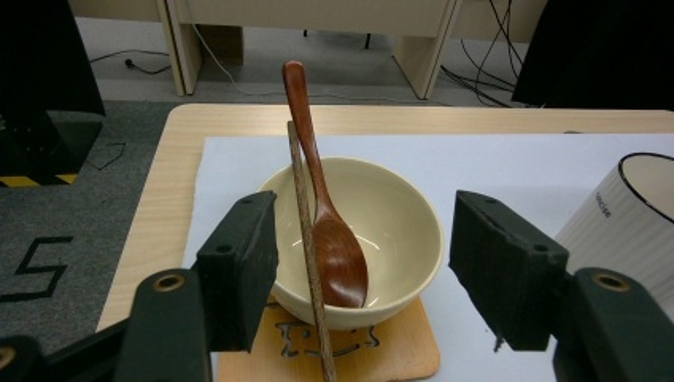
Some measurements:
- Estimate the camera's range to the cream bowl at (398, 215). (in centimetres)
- Depth: 25.1 centimetres.
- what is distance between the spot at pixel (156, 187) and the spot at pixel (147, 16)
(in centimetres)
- 138.8 centimetres or so.
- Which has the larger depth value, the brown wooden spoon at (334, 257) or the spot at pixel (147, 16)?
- The spot at pixel (147, 16) is deeper.
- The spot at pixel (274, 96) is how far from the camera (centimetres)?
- 170.8 centimetres.
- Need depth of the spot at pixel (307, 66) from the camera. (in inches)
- Close to 78.2 inches.
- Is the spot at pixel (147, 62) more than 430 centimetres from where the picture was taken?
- No
